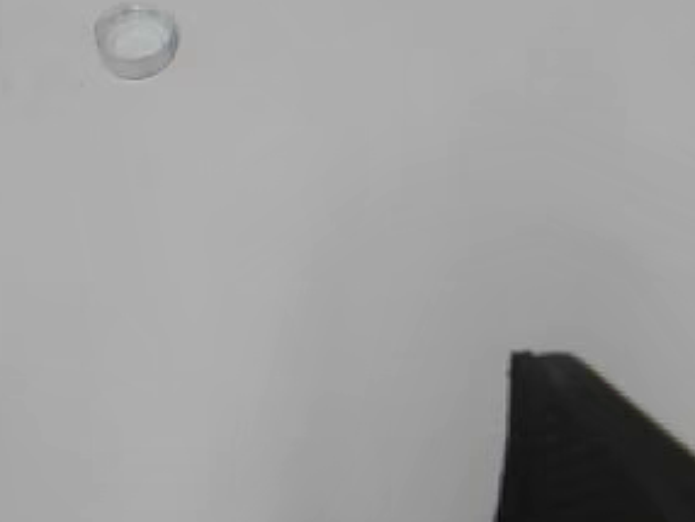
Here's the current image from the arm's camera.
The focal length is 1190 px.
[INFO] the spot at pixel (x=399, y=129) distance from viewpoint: 42.5 centimeters
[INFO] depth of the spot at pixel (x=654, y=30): 44.9 centimeters
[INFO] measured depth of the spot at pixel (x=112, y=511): 35.2 centimeters
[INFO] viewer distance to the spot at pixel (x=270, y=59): 44.2 centimeters
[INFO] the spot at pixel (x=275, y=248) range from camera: 39.9 centimeters
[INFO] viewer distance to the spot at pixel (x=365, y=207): 40.8 centimeters
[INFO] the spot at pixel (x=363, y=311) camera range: 38.7 centimeters
